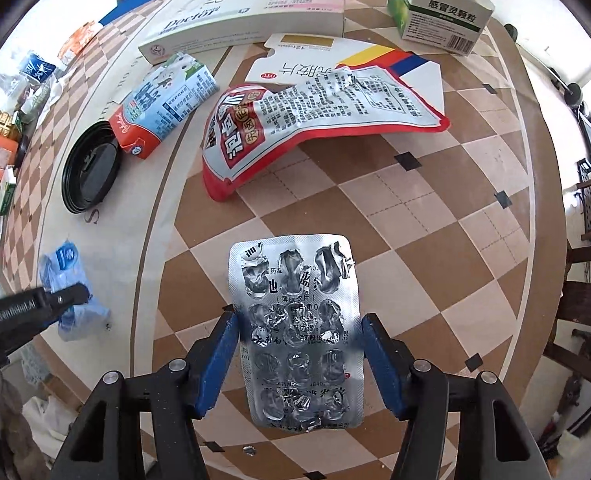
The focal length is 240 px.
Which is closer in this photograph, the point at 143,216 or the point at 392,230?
the point at 392,230

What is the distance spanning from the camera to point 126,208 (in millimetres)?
211

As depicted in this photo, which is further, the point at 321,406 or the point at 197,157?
the point at 197,157

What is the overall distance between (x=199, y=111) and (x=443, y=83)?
0.848 ft

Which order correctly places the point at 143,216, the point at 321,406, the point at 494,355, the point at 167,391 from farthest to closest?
the point at 143,216 > the point at 494,355 > the point at 321,406 > the point at 167,391

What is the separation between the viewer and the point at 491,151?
0.167 m

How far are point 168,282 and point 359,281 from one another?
0.162 metres

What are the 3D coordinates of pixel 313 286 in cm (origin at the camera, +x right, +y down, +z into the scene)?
(1.0, 2.4, 12.5)

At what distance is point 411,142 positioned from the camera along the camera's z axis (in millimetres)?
179

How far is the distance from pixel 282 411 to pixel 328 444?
3.78 inches

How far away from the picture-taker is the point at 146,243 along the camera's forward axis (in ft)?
0.659

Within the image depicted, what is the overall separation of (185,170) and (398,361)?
0.220 m

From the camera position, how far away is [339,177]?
18.4 centimetres

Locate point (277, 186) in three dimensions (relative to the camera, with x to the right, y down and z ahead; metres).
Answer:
(-0.014, -0.042, 0.189)

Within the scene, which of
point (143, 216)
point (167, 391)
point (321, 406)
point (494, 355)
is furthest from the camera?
point (143, 216)

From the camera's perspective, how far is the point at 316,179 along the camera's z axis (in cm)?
18.6

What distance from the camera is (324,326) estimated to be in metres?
0.119

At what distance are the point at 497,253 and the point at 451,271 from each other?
55 millimetres

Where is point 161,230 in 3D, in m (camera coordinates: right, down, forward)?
(-0.123, -0.010, 0.200)

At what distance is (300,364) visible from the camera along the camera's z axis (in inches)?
4.62

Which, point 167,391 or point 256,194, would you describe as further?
point 256,194

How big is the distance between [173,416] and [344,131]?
0.174 meters

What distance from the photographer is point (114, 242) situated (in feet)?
0.683
